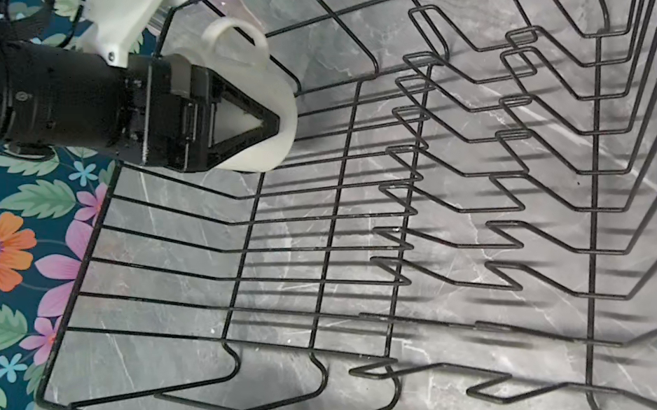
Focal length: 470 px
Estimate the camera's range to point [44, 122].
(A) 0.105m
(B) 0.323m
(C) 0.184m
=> (B)
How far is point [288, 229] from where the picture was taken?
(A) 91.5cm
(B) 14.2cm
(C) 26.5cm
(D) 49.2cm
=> (D)
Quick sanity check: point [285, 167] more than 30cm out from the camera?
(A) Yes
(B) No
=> (A)
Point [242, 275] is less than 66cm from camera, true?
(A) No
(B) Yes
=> (B)
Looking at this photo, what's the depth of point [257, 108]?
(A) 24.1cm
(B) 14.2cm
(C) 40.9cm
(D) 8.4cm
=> (C)
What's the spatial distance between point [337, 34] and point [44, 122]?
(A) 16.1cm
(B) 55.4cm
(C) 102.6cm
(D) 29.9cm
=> (D)
